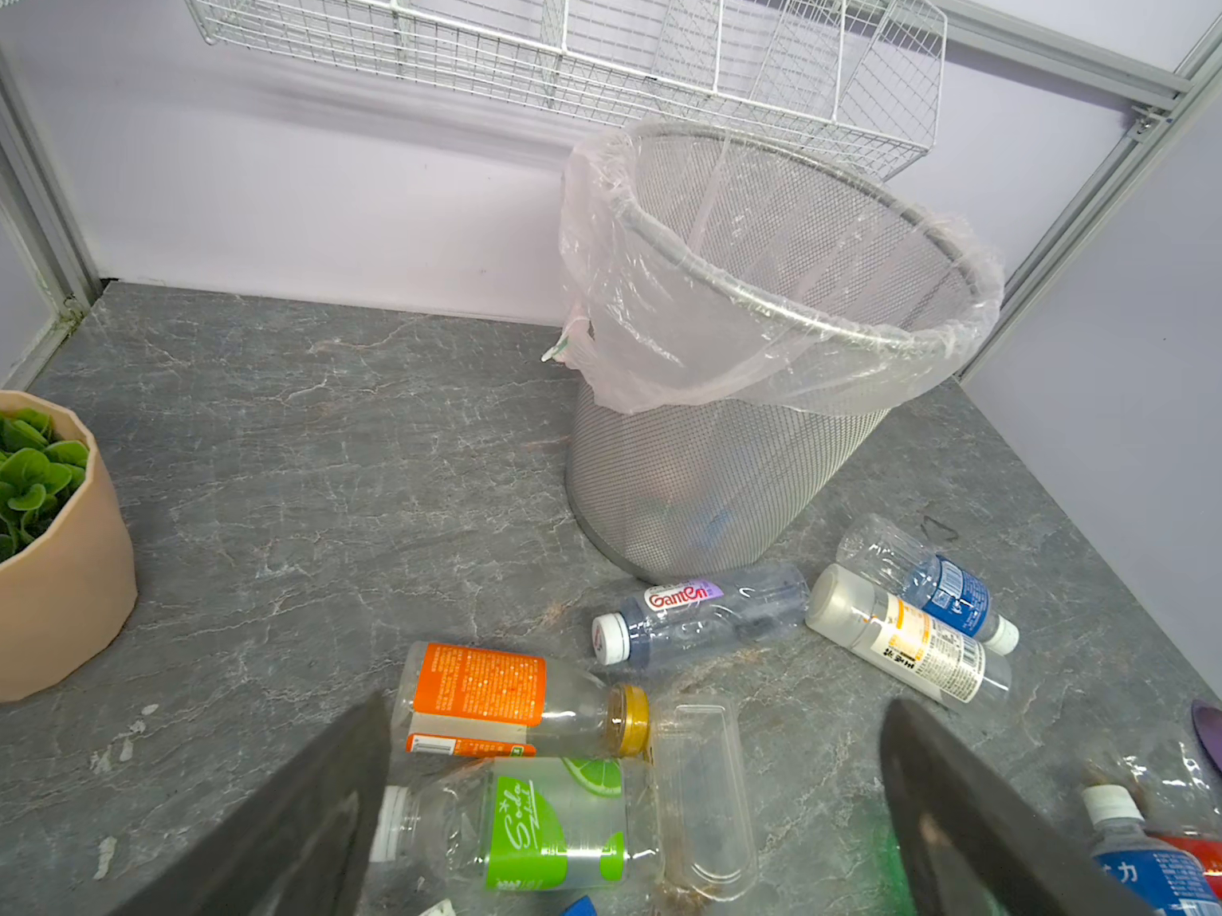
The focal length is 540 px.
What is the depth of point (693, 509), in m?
0.397
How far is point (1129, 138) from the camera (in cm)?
68.8
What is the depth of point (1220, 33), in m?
0.611
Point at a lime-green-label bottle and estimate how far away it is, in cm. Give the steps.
Position in the image: (559, 811)
Endpoints: (493, 824), (625, 824)
Size in the image = 625 − 493 = 132 px
True size ≈ 7.2 cm
Distance from the camera = focal length × true size / size in the image = 540 × 7.2 / 132 = 29.5 cm
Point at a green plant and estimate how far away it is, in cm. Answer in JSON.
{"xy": [1, 472], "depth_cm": 27.8}
